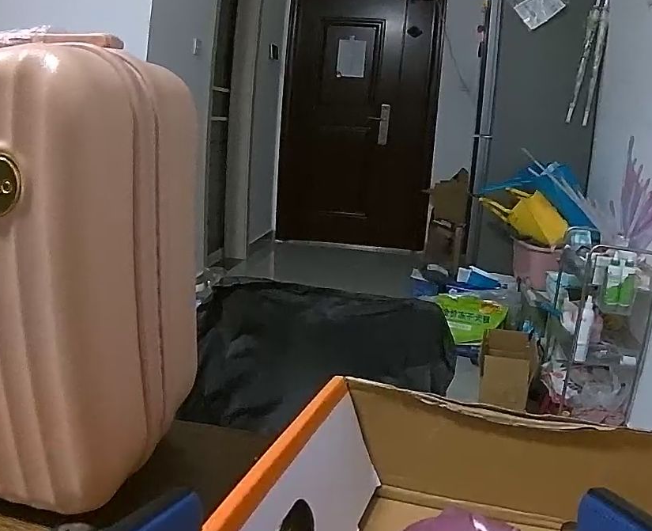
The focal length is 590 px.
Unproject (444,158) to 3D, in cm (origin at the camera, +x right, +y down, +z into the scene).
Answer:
(89.0, -83.1, 443.3)

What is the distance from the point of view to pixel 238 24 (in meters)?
3.745

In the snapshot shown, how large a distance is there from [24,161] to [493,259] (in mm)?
2695

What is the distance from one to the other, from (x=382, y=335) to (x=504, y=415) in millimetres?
745

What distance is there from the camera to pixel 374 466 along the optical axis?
0.312 m

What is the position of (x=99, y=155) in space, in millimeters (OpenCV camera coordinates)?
(-95, -48, 234)

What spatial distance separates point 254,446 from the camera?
1.197ft

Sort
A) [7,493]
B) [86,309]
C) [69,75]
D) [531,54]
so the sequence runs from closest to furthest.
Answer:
1. [69,75]
2. [86,309]
3. [7,493]
4. [531,54]

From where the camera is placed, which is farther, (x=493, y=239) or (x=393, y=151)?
(x=393, y=151)

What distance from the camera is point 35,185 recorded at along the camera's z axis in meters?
0.219

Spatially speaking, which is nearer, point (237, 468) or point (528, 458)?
point (528, 458)

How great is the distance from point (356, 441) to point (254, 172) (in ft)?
12.968

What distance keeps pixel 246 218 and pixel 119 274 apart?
3.732 metres

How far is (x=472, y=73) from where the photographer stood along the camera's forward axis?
4.244m

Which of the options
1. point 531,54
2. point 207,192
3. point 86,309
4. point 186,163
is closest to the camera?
point 86,309

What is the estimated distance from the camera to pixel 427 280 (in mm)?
3061

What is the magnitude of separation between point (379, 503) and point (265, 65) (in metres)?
4.075

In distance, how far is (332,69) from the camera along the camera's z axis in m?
4.416

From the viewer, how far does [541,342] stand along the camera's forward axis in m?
2.044

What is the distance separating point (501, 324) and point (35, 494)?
2324mm

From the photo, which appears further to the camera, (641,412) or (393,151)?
(393,151)

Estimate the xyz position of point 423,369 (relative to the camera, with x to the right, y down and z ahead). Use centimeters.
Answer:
(16.9, 17.8, 100.4)

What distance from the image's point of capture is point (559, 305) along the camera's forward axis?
77.06 inches
